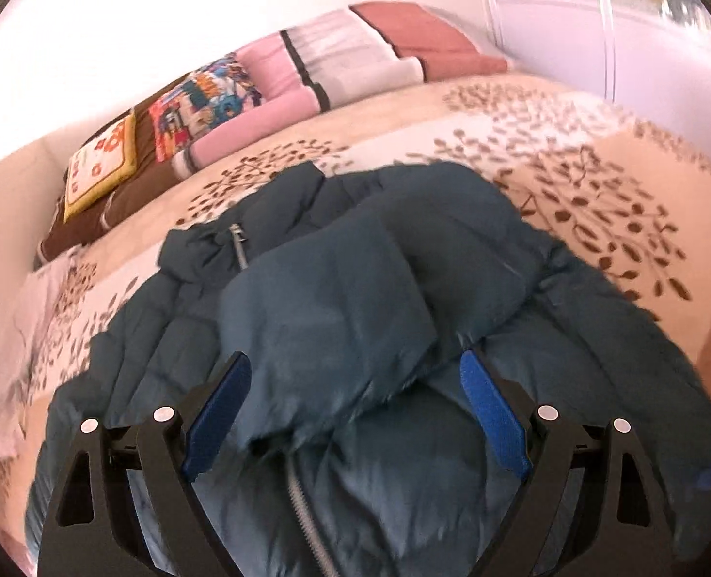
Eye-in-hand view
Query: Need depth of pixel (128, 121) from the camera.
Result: Approximately 0.749 metres.
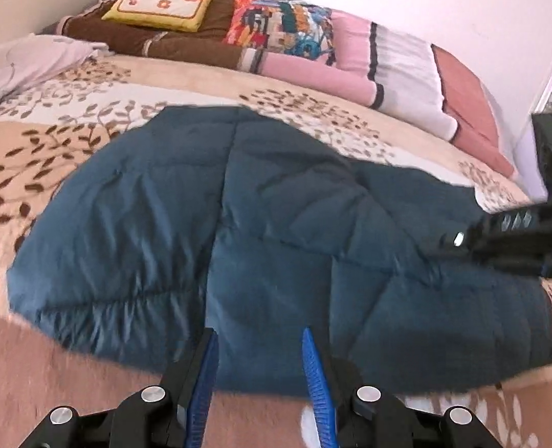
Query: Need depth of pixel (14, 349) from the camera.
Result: Approximately 0.147 metres.
